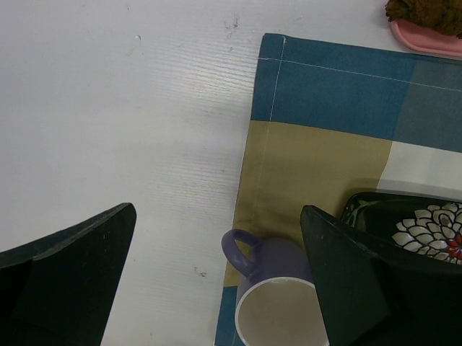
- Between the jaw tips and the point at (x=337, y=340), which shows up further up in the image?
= the jaw tips
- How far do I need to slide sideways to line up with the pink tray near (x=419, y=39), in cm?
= 17.7 to the right
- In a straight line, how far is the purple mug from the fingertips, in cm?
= 16.9
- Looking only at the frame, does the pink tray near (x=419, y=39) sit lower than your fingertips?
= no
